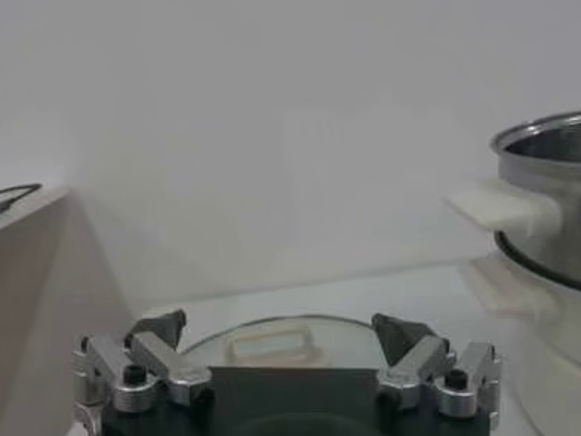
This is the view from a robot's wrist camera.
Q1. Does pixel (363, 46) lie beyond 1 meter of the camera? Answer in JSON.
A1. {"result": false}

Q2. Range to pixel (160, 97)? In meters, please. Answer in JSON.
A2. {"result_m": 0.654}

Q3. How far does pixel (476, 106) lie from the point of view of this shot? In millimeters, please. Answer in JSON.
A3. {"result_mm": 661}

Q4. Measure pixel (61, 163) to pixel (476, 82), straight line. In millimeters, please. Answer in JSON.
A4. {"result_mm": 583}

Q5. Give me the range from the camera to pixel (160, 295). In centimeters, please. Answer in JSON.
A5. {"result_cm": 72.7}

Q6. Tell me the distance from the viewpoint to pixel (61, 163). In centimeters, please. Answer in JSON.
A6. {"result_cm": 67.6}

